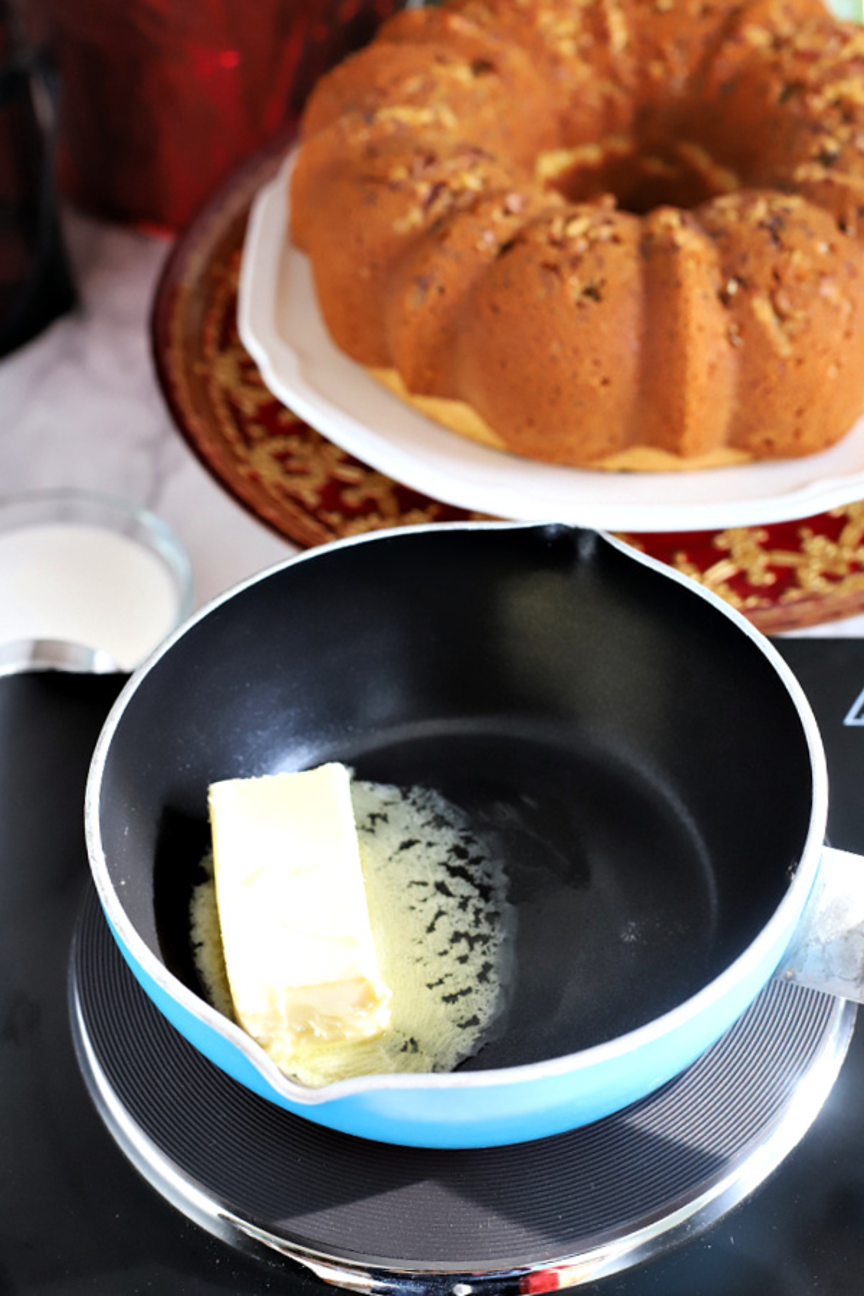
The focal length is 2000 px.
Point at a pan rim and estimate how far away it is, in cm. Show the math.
Pixel: (504, 1073)
Endpoints: (101, 894), (821, 831)
Size in the image = √((821 − 101)² + (894 − 831)²) = 723 px
Actual size ≈ 15.6 cm
Depth = focal length × actual size ÷ size in the image = 2000 × 15.6 ÷ 723 = 43.2 cm
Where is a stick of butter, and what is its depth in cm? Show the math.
Pixel: (295, 910)
Endpoints: (272, 775), (316, 1040)
Size in the image = √((316 − 272)² + (1040 − 775)²) = 269 px
Actual size ≈ 6.4 cm
Depth = focal length × actual size ÷ size in the image = 2000 × 6.4 ÷ 269 = 47.6 cm
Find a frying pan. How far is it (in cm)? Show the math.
Pixel: (536, 759)
Endpoints: (110, 719), (818, 869)
Size in the image = √((818 − 110)² + (869 − 719)²) = 724 px
Actual size ≈ 19.3 cm
Depth = focal length × actual size ÷ size in the image = 2000 × 19.3 ÷ 724 = 53.3 cm
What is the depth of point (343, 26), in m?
0.821
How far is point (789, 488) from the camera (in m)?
0.651
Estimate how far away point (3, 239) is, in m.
0.784
